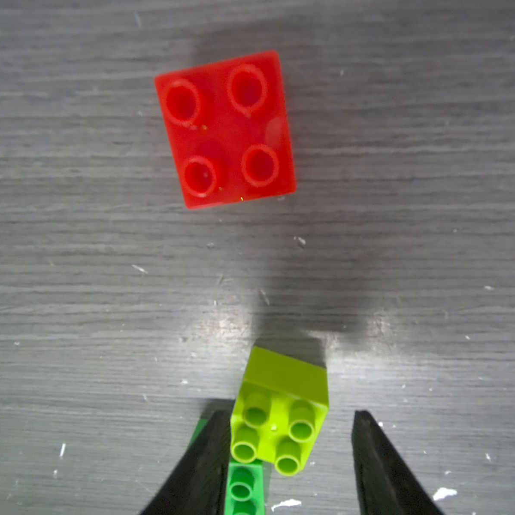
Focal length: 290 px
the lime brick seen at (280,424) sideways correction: 0.8 cm to the left
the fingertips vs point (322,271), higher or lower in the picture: lower
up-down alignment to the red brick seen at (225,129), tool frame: 8.2 cm up
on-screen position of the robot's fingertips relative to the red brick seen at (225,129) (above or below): below
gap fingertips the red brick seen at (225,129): 8.7 cm
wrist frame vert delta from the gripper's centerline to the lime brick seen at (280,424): 0.7 cm down
